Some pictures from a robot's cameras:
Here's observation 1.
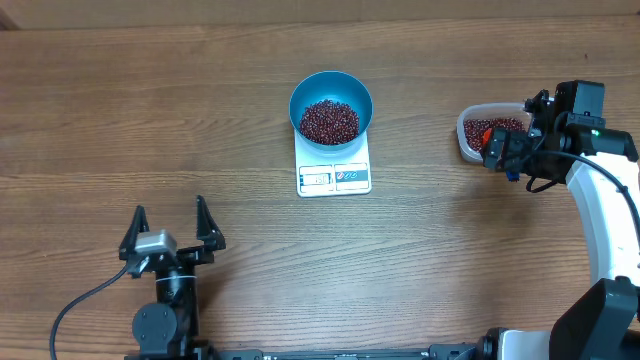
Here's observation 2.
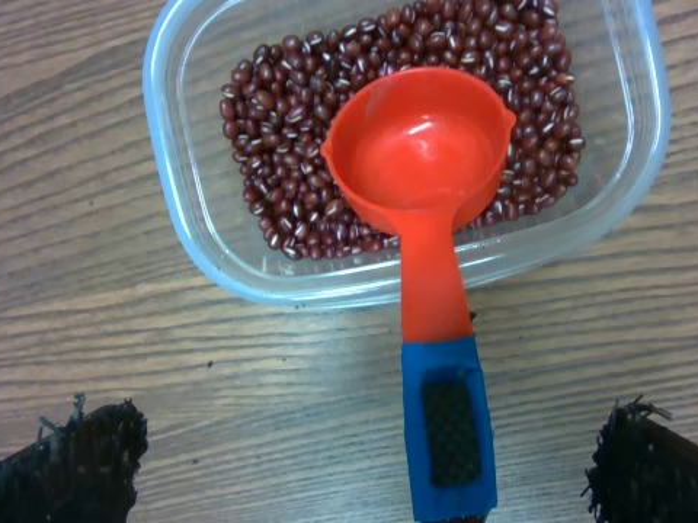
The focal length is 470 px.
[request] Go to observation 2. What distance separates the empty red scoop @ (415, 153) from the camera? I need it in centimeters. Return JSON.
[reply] {"estimate_cm": 18.3}
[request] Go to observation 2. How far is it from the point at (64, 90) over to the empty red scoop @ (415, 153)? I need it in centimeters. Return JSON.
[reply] {"estimate_cm": 18.6}
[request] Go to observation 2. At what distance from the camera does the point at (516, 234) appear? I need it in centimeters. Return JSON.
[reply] {"estimate_cm": 14.6}
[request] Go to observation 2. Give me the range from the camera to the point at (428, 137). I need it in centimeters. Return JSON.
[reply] {"estimate_cm": 18.3}
